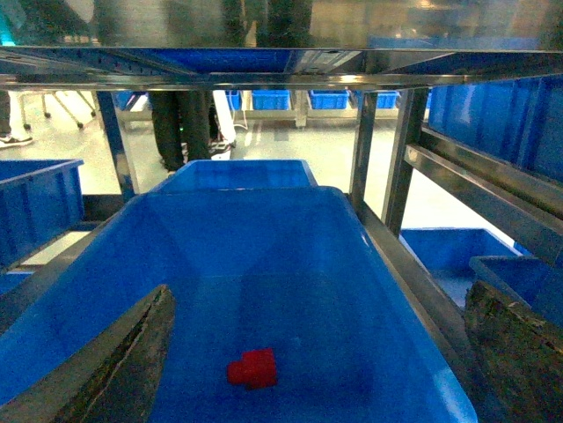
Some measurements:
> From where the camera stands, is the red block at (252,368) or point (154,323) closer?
point (154,323)
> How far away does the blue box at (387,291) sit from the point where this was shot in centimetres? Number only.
32.3
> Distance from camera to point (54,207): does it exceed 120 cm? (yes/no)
No
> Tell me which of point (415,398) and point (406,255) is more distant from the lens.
point (406,255)
